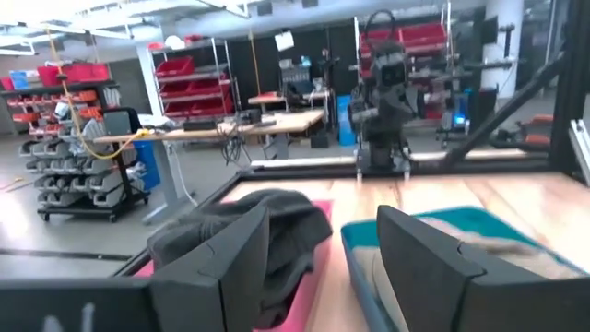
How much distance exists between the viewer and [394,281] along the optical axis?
3.60 inches

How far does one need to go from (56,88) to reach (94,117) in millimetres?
321

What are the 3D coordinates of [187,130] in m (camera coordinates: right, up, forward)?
(-0.824, 0.287, 2.232)

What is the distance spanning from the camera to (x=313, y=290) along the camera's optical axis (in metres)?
0.350

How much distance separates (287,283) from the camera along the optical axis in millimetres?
272

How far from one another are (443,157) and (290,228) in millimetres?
538

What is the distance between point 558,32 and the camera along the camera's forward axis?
1.879 ft

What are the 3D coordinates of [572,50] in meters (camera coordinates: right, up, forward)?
(0.508, 0.219, 0.546)

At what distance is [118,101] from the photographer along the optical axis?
266.3cm

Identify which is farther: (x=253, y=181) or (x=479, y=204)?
(x=253, y=181)

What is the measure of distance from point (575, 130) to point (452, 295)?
0.722 metres

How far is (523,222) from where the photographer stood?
1.508 ft

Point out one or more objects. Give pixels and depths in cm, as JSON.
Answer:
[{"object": "bin", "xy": [355, 242], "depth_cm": 37.4}, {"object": "dark hat", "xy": [297, 232], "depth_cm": 30.0}]

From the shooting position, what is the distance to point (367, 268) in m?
0.327

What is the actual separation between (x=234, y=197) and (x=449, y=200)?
0.453 meters

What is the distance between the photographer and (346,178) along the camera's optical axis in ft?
2.361

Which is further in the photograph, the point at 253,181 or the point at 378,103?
the point at 253,181

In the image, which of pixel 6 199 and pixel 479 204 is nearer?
pixel 479 204
